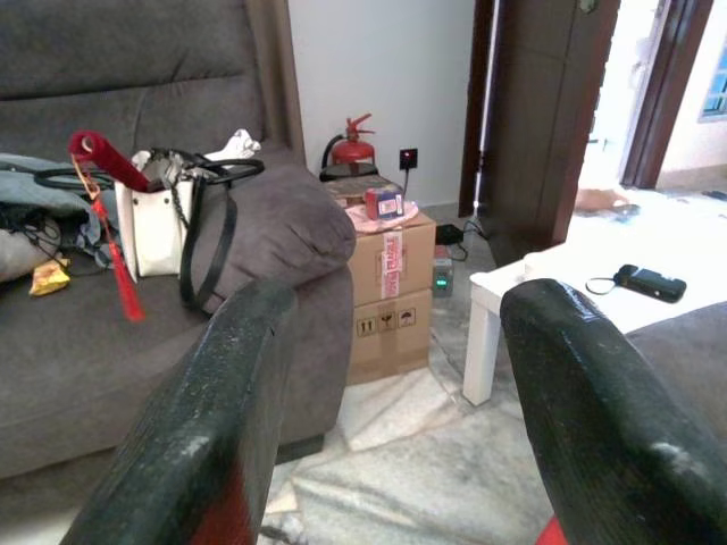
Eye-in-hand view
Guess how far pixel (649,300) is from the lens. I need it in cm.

about 90.1 cm

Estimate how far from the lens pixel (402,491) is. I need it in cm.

about 92.7 cm

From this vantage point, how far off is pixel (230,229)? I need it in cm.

about 75.1 cm

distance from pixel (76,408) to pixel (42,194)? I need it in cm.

about 38.3 cm

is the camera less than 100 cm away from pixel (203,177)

yes

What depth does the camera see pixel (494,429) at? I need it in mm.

about 1057 mm

